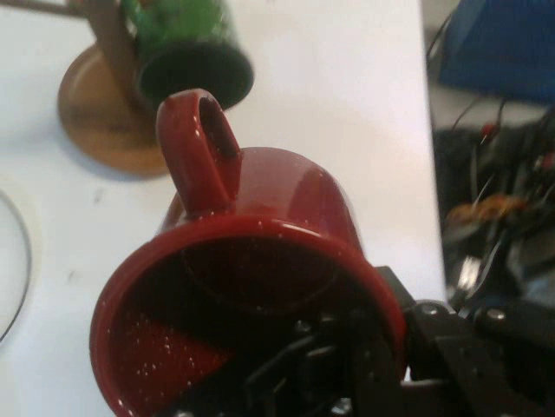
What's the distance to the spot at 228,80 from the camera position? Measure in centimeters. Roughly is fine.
42 centimetres
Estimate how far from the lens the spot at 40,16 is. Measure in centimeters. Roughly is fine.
52 centimetres
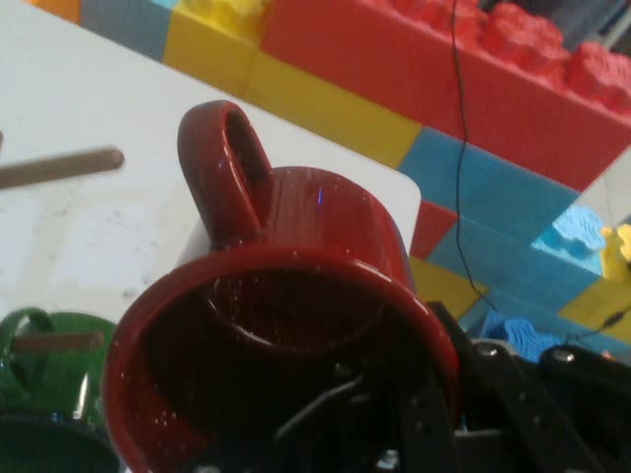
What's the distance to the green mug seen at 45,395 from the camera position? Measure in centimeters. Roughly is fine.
31 centimetres
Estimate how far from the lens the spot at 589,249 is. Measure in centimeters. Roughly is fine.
114 centimetres
